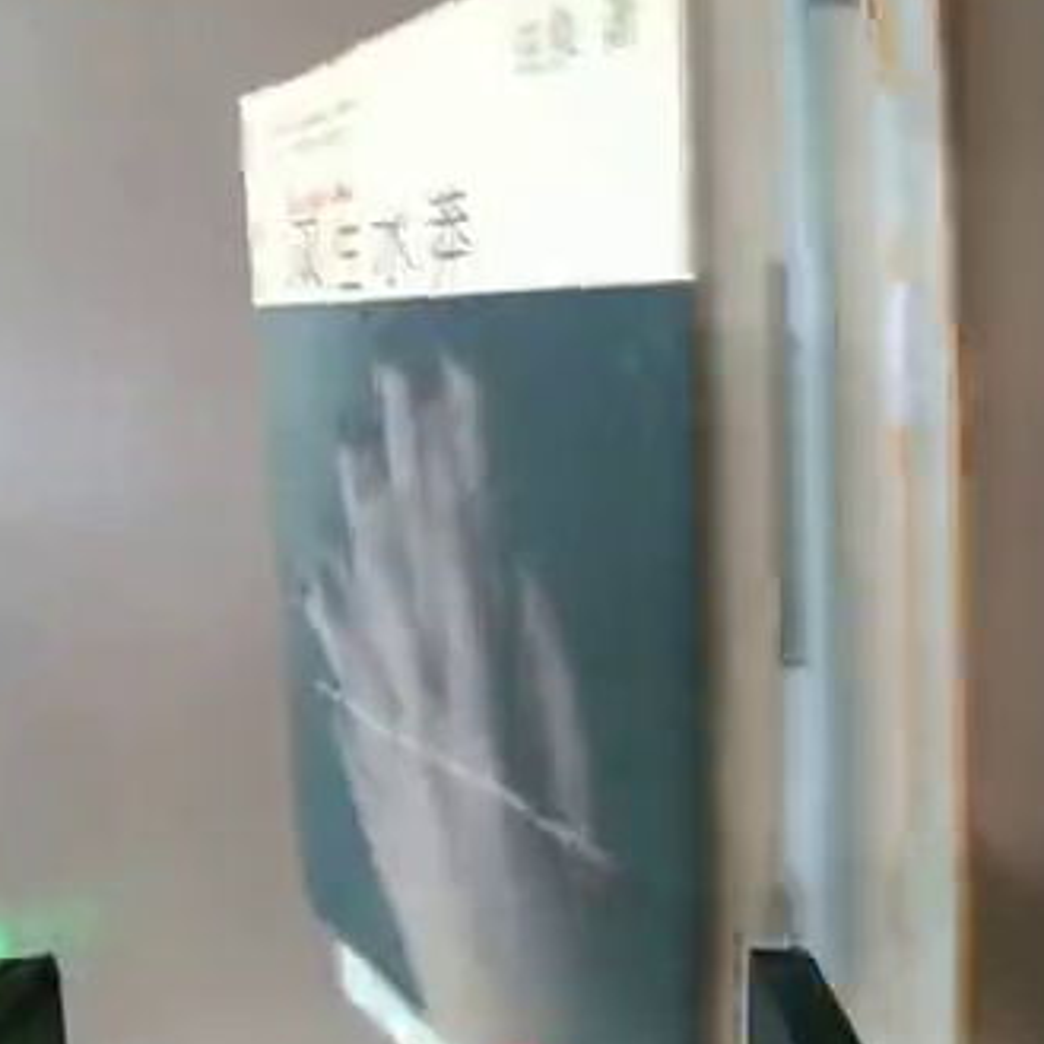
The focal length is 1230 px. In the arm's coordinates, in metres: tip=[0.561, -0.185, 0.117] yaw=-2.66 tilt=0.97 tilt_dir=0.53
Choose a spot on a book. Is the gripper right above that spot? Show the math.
Book: pixel (610, 493)
Going straight down, the gripper lands at: (752, 847)
Gap right in the image ≈ -0.021 m
Gap up in the image ≈ 0.055 m
Image right, in the arm's axes = (cos(yaw), sin(yaw)) = (cos(-2.66), sin(-2.66)) = (-0.886, -0.463)
Image up, in the arm's axes = (-sin(yaw), cos(yaw)) = (0.463, -0.886)
Move = gap right · image right + gap up · image up = -0.021 · (-0.886, -0.463) + 0.055 · (0.463, -0.886) = (0.044, -0.039) m
Goal = tip + move = (0.561, -0.185) + (0.044, -0.039) = (0.605, -0.224) m
Length of the move = √(0.044² + (-0.039)²) = 0.059 m
Lined up (within 0.02 m)? 0.059 ≥ 0.02, so no
